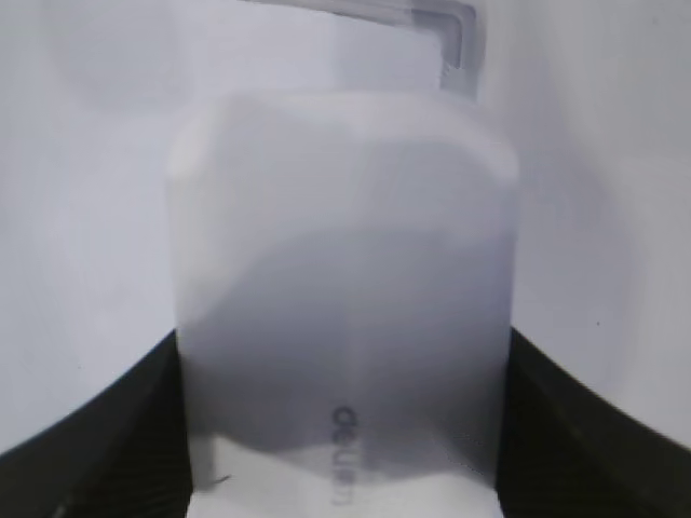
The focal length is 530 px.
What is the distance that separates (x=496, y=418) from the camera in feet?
0.334

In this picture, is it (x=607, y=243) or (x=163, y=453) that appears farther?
(x=607, y=243)

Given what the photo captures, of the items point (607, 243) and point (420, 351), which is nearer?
point (420, 351)

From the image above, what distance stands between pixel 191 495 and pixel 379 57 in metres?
0.295

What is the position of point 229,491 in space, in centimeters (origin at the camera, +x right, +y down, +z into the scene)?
(-2.3, 4.9, 10.4)

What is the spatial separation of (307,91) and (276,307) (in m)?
0.260

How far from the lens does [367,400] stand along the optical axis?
99mm

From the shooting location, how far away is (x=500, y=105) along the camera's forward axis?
0.356 metres

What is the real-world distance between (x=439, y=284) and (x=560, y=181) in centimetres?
29.9

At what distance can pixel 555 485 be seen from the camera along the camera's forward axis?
0.081 metres

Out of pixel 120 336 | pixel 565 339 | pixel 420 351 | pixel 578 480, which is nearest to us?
pixel 578 480

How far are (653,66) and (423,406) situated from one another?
37.2 centimetres

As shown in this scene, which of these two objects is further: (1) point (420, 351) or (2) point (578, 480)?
(1) point (420, 351)

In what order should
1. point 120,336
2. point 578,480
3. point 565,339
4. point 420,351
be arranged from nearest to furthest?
point 578,480
point 420,351
point 120,336
point 565,339

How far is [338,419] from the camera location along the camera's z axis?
10.0 cm

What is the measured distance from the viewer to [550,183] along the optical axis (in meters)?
0.361

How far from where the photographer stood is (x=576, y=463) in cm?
7.6

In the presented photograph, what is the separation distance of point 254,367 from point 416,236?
39 mm

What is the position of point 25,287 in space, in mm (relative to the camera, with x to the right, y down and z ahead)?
(-184, 28, 304)

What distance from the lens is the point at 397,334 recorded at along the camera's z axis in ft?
0.318

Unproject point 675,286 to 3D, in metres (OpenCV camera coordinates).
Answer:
(0.229, 0.033, 0.374)

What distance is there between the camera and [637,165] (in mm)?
371
